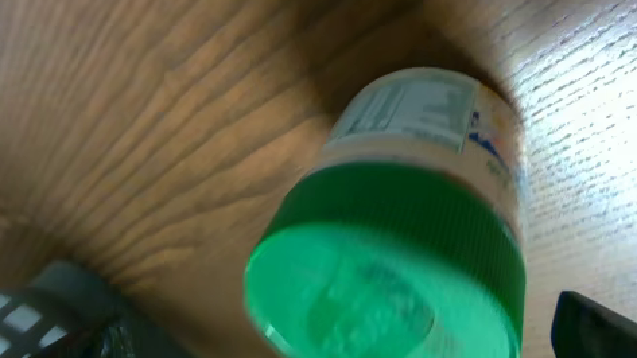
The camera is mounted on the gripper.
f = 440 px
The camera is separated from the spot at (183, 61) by 0.18 m.
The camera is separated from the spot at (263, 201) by 0.22 m.
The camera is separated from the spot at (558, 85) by 0.13 m.
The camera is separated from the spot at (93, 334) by 0.08 m.
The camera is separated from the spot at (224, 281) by 0.27 m.
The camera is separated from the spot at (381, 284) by 0.09 m.
